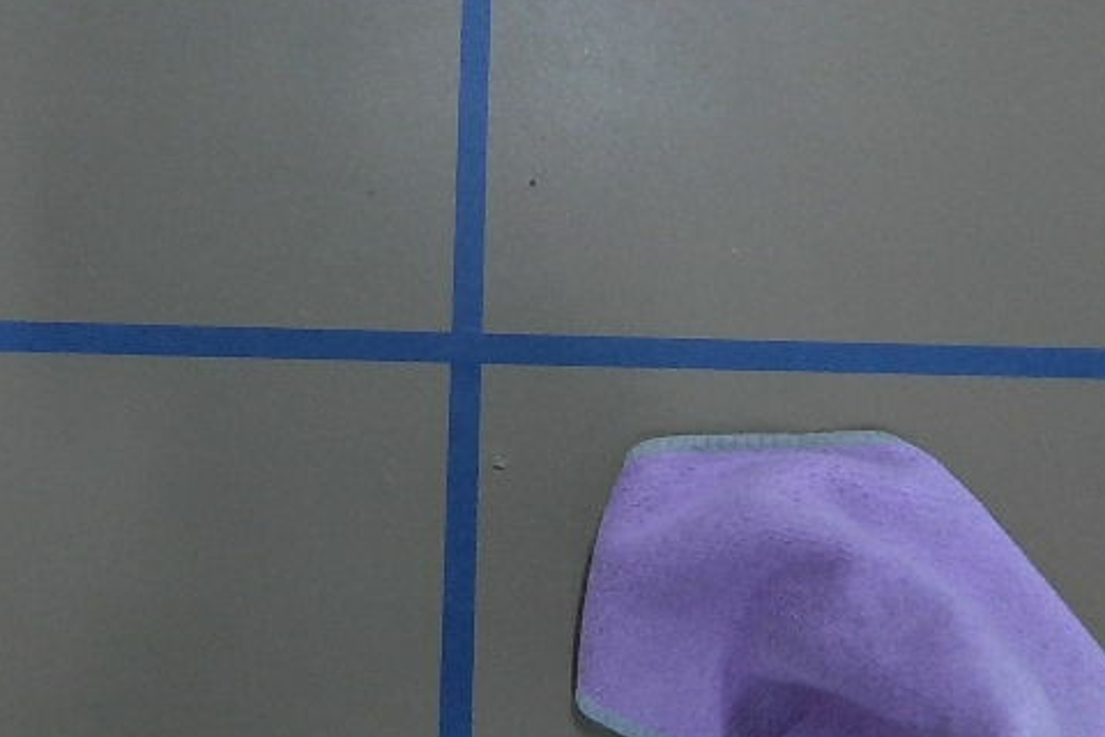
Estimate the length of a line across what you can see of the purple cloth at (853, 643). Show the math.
Actual size ≈ 15.7 cm
Endpoints: (581, 643), (1096, 643)
Apparent size = 1096 − 581 = 515 px
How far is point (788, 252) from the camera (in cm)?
35.6
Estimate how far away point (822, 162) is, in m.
0.36
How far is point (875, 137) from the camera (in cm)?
36.5
